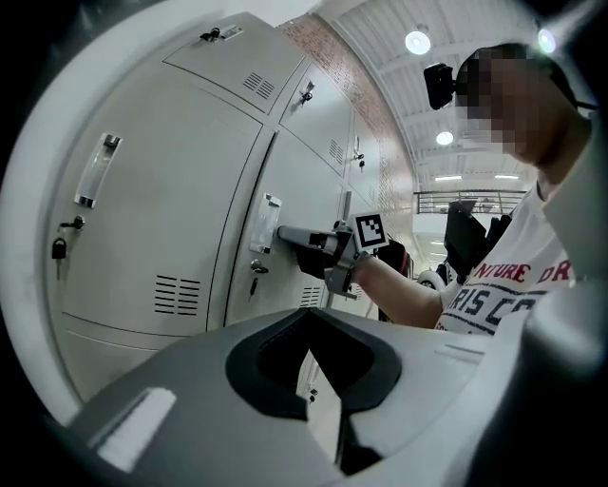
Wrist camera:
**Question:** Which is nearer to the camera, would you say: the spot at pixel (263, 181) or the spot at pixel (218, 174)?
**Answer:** The spot at pixel (218, 174)

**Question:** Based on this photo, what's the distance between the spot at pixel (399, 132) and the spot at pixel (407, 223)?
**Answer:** Approximately 2661 mm

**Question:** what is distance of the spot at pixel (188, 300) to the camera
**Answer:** Approximately 178 mm

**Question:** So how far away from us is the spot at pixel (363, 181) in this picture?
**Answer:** Approximately 546 mm

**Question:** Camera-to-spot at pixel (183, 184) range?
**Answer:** Approximately 167 mm

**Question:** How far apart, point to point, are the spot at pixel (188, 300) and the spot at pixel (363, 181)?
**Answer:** Approximately 659 mm

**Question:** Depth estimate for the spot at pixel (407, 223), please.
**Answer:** Approximately 3189 mm

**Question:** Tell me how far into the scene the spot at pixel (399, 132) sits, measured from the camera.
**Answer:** Approximately 3069 mm

